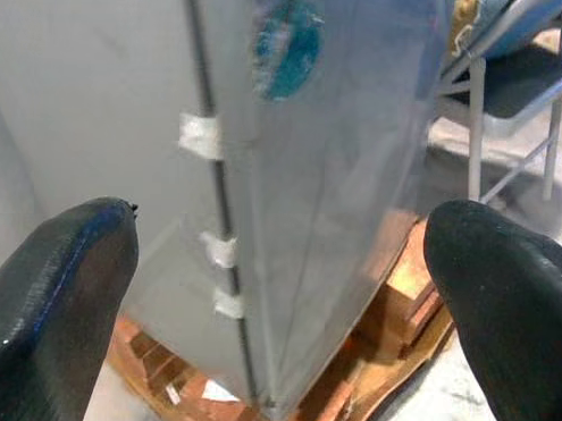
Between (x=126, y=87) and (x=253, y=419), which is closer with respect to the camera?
(x=126, y=87)

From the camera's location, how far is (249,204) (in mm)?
362

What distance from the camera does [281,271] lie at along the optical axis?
44.9cm

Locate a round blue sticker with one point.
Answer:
(285, 34)

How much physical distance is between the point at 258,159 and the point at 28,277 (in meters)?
0.285

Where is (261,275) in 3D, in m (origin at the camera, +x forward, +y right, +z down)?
(0.422, -0.018, 0.059)

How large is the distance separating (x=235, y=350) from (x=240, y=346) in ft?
0.051

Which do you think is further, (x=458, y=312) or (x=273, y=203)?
(x=273, y=203)

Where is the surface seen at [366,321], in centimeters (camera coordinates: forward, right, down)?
(92.7, 16.6, 21.9)

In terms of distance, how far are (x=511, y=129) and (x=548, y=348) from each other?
0.911m

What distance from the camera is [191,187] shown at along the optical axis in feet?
1.235

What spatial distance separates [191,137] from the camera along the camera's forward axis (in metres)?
0.333

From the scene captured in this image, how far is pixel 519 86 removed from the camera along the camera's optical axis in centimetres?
93.3

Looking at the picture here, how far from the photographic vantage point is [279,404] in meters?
0.607

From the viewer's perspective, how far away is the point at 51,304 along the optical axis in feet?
0.199

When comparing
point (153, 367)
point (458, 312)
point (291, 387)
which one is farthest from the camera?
point (153, 367)

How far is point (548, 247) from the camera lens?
0.074m

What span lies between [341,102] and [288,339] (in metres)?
0.274
